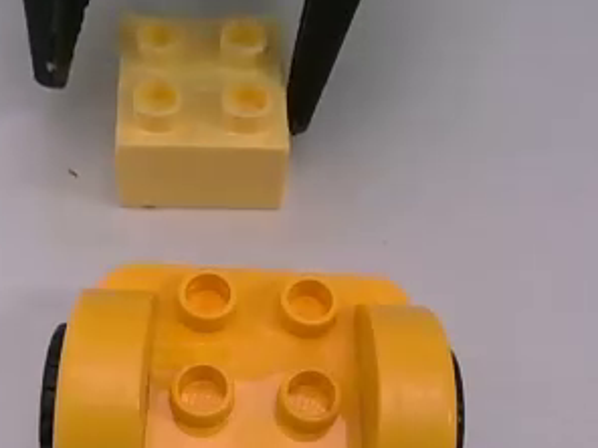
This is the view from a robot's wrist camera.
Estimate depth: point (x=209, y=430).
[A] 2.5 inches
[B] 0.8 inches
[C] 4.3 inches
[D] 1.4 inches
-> [C] 4.3 inches
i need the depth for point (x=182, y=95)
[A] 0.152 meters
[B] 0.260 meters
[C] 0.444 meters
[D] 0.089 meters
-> [A] 0.152 meters
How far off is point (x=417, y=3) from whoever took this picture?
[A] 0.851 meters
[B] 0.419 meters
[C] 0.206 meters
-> [C] 0.206 meters
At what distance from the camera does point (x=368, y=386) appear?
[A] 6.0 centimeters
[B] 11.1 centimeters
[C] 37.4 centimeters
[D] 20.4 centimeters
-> [B] 11.1 centimeters
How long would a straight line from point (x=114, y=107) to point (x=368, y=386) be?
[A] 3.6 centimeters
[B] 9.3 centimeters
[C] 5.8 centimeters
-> [B] 9.3 centimeters
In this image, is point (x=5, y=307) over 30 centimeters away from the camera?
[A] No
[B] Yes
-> [A] No
